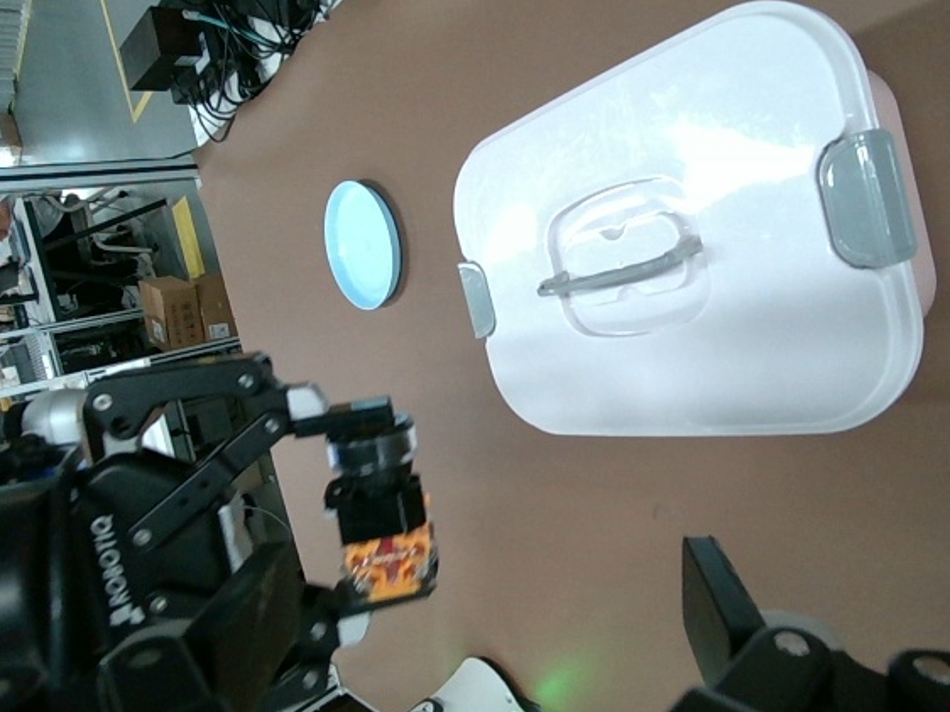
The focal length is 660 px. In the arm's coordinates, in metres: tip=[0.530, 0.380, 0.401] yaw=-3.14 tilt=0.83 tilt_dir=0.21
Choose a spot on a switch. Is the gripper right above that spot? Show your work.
Switch: at (382, 533)
Spot straight below the gripper: (870, 334)
Gap right in the picture ≈ -0.101 m
Gap up in the picture ≈ -0.056 m
Picture right, in the arm's axes = (cos(yaw), sin(yaw)) = (cos(-3.14), sin(-3.14)) = (-1.000, -0.002)
Picture up, in the arm's axes = (-sin(yaw), cos(yaw)) = (0.002, -1.000)
Move = gap right × picture right + gap up × picture up = -0.101 × (-1.000, -0.002) + (-0.056) × (0.002, -1.000) = (0.101, 0.056) m
New position = tip + move = (0.530, 0.380) + (0.101, 0.056) = (0.631, 0.436) m
Length of the move = √(0.101² + 0.056²) = 0.115 m
Lined up (within 0.02 m)? 0.115 ≥ 0.02, so no
